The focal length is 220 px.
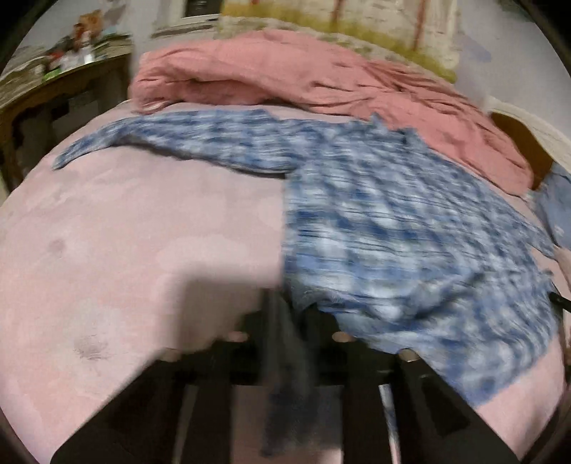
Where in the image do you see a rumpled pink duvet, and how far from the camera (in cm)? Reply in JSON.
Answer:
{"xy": [321, 75], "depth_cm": 45.8}

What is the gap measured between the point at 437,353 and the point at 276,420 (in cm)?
11.3

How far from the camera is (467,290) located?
5.98 inches

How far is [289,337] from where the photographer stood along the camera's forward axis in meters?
0.104

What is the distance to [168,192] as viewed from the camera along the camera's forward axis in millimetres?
191

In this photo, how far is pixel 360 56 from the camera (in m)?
0.584

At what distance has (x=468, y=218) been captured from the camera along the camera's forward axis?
0.863 ft

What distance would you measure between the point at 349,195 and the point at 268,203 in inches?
3.38

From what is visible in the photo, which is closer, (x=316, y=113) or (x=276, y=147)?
(x=276, y=147)

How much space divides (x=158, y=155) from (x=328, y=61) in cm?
57.6

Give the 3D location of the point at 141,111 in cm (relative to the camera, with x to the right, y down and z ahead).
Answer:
(-34.1, -30.3, 37.8)

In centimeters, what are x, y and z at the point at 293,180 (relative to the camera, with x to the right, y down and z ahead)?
(1.0, -6.0, 22.0)

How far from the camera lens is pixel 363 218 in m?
0.198

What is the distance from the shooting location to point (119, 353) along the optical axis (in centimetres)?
8.9

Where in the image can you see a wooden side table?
(54, 89)

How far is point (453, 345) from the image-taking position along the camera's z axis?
0.111m

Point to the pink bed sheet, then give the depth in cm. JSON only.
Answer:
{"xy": [143, 243], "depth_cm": 14.7}

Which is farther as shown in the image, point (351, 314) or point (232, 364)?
point (351, 314)

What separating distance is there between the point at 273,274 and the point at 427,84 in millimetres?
940

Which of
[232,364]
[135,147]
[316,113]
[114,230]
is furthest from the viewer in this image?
[316,113]
